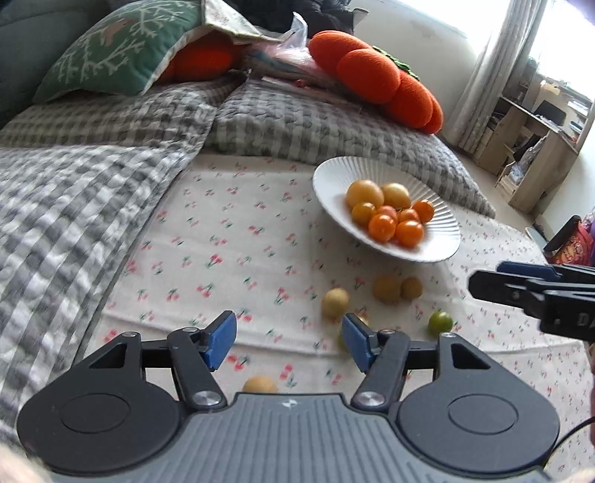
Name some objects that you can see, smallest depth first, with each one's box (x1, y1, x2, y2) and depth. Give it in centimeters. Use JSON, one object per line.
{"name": "green lime", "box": [428, 311, 454, 338], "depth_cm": 25.0}
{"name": "orange tomato", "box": [368, 214, 396, 243], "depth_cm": 28.6}
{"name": "orange tomato", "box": [395, 220, 424, 248], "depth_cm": 30.2}
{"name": "orange tomato", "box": [376, 205, 398, 223], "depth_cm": 31.7}
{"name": "orange tomato", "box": [397, 208, 420, 223], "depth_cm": 32.7}
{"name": "brown round fruit", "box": [346, 180, 384, 210], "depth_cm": 33.3}
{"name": "orange tomato", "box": [412, 200, 435, 224], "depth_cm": 33.5}
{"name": "brown round fruit", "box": [381, 182, 411, 211], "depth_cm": 34.8}
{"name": "gray checkered pillow", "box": [0, 72, 245, 150], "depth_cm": 35.8}
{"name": "white fluted plate", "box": [313, 156, 461, 262], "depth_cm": 35.9}
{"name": "gray checkered blanket", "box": [205, 80, 495, 217], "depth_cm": 39.7}
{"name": "orange plush cushion", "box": [337, 49, 400, 104], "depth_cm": 43.0}
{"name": "orange plush cushion", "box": [308, 31, 370, 77], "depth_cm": 45.1}
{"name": "orange plush cushion", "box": [175, 31, 235, 82], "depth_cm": 45.8}
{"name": "orange plush cushion", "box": [383, 71, 434, 129], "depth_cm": 46.4}
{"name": "orange plush cushion", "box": [421, 93, 444, 134], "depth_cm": 52.2}

